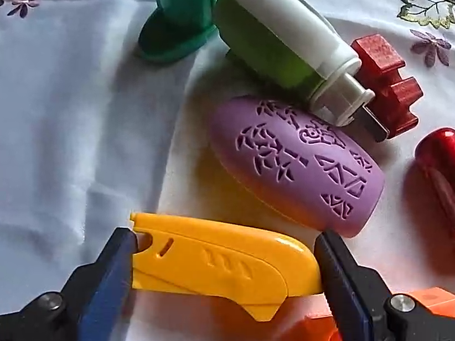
- What's the purple oval case @ (293, 160)'s width (mm)? A rough figure will do. Spell it out.
- thirty-eight millimetres
- what depth is the purple oval case @ (293, 160) at
Give it in mm. A rough figure will do. Spell it out.
- one hundred twenty millimetres
- Need the purple oval case @ (293, 160)'s length. Give it in mm. A rough figure will do. Spell it out.
- seventy-two millimetres
- If you measured straight from the yellow cutter @ (247, 265) to the purple oval case @ (293, 160) with a ruler, what would you get (mm)? A rough figure will do. Spell it out.
- forty millimetres
- How far does the camera sit from the yellow cutter (mm)? A rough figure will do. Spell it out.
- one hundred six millimetres
